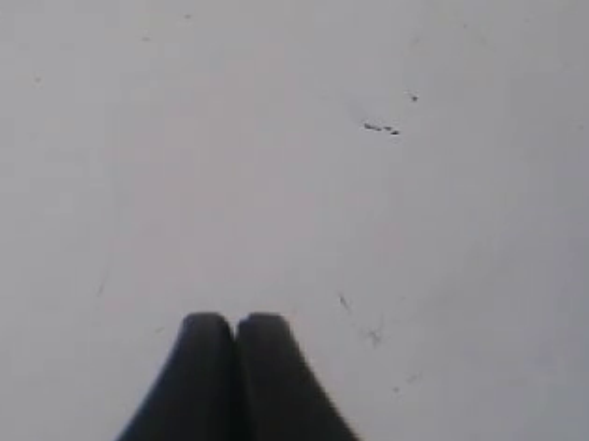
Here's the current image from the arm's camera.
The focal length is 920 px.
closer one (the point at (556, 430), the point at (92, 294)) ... The point at (556, 430)
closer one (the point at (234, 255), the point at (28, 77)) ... The point at (234, 255)
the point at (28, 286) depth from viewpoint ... 13.4 inches
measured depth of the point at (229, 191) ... 13.2 inches
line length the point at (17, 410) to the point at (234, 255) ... 3.5 inches
